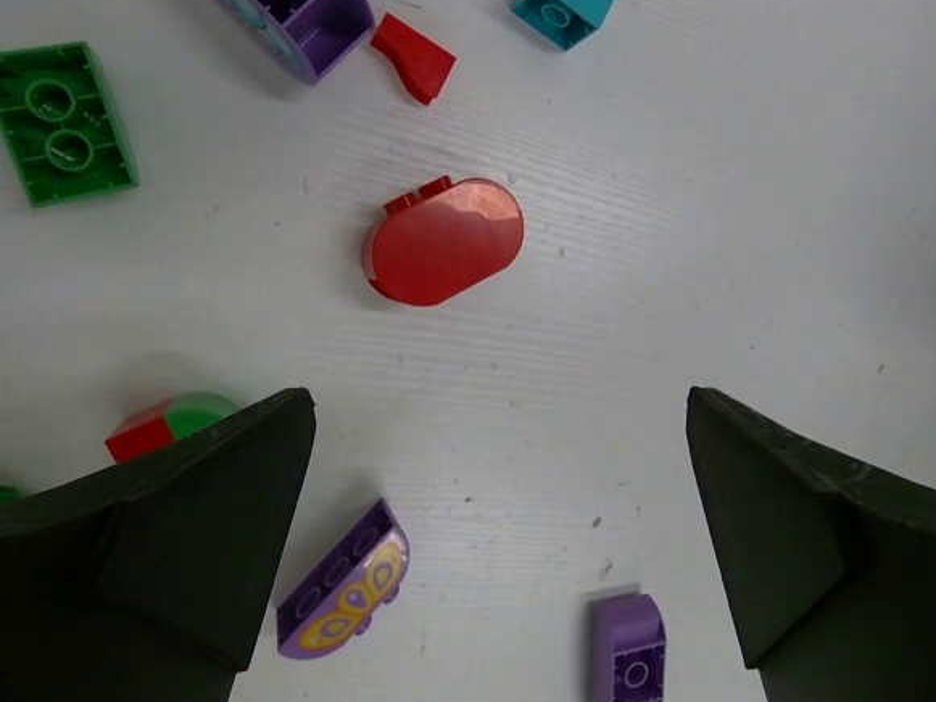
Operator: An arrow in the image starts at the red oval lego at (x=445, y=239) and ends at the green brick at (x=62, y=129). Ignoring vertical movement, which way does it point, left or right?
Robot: left
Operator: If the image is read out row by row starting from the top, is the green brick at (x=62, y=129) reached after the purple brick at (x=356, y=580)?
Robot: no
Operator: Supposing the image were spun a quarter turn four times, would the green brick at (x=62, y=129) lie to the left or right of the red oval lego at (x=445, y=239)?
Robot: left
